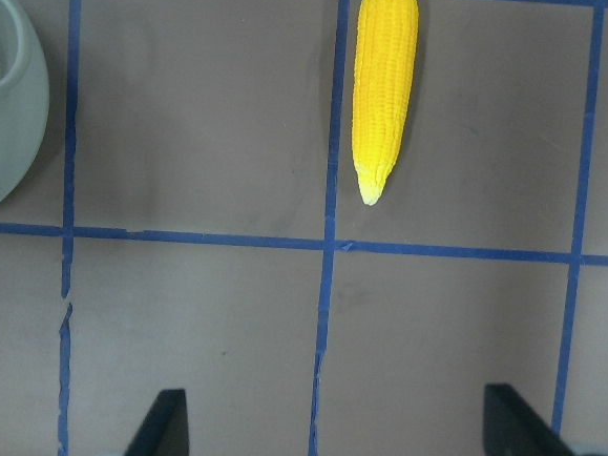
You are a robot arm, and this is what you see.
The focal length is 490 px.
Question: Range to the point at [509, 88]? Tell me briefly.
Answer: 17.7 in.

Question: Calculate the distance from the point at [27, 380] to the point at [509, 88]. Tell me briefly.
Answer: My estimate is 21.0 in.

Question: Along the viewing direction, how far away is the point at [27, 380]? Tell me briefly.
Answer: It's 18.3 in away.

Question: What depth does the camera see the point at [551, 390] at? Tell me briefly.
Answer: It's about 19.0 in away.

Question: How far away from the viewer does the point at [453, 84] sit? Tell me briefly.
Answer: That's 17.7 in.

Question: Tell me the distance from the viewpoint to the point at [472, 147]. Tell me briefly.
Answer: About 17.9 in from the camera.

